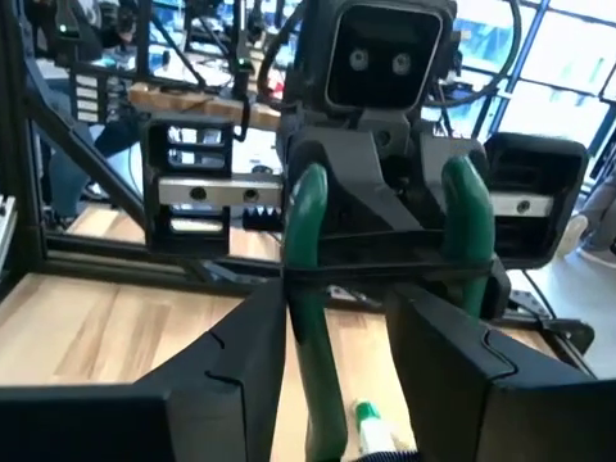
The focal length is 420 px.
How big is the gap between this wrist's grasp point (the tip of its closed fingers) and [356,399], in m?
0.38

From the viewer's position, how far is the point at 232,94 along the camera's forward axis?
1444 millimetres

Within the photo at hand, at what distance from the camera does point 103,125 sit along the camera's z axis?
1534 mm

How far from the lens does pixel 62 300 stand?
48.8cm

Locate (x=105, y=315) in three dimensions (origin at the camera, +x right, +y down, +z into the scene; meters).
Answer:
(-0.237, 0.099, 0.485)

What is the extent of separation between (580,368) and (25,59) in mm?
746

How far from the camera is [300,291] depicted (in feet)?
0.33

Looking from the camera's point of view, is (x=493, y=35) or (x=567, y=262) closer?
(x=567, y=262)

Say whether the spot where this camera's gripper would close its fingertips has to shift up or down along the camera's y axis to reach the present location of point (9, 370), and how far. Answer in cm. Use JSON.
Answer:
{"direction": "down", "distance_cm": 11.6}

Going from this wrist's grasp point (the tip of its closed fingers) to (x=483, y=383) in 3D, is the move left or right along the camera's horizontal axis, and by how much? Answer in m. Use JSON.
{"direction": "right", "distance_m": 0.017}

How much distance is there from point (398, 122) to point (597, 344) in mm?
2509

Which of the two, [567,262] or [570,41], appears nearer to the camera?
[567,262]

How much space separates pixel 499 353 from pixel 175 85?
60.45 inches

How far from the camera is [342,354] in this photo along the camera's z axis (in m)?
0.51

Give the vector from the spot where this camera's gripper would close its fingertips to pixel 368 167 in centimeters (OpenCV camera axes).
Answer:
(1.1, -4.0, 3.2)

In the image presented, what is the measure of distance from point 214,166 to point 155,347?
35.8cm

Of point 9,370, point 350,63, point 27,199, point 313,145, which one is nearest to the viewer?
point 313,145

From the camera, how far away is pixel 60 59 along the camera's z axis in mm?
1478

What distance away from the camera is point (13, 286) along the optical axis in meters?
0.49

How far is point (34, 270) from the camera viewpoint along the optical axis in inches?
20.31

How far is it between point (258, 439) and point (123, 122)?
1678 millimetres

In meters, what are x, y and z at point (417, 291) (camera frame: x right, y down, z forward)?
(0.025, 0.014, 0.095)

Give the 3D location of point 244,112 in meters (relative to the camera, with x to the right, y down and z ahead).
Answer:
(-0.207, -0.386, 1.352)

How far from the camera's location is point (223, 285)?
1.802ft

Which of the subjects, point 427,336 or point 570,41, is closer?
point 427,336

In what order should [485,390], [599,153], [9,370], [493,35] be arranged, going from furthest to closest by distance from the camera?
[493,35]
[599,153]
[9,370]
[485,390]
